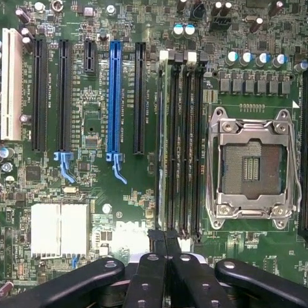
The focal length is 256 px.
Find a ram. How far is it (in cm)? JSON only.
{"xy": [160, 148], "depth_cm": 20.9}
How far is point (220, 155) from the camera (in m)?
0.214
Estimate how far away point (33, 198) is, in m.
0.213
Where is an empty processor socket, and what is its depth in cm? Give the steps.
Position in the image: (251, 167)
Edges: (253, 218), (254, 120)
Span in pixels = √((254 − 253)² + (218 − 120)²) = 98 px
Physical span ≈ 8.3 cm
Distance from the camera = focal length × physical span ÷ span in pixels = 256 × 8.3 ÷ 98 = 21.7 cm
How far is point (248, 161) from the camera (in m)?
0.217
